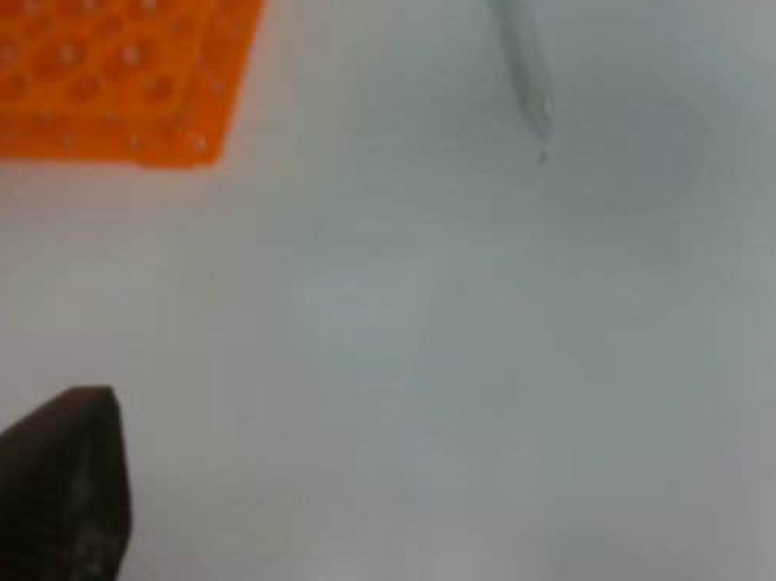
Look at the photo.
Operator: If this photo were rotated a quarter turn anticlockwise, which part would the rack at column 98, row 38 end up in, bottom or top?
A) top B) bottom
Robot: B)
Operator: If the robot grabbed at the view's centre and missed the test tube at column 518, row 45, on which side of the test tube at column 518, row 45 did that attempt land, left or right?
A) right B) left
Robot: B)
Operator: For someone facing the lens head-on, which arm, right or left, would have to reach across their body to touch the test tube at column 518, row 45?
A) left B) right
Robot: B)
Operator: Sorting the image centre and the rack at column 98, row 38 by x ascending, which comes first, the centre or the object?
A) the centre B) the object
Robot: B)
